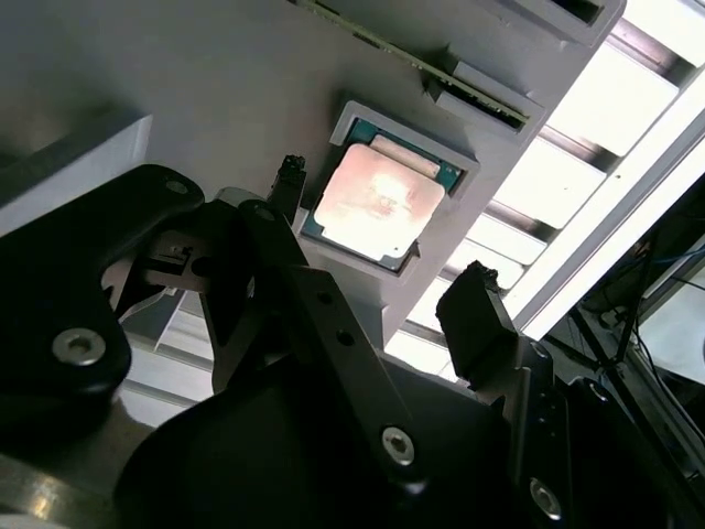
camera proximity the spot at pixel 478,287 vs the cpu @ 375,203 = spot at pixel 478,287
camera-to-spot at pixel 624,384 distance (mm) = 902
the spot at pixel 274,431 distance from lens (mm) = 65
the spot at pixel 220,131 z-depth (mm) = 176
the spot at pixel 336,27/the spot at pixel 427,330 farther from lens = spot at pixel 427,330
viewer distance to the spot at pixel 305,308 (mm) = 82
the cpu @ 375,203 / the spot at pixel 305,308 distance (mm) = 100
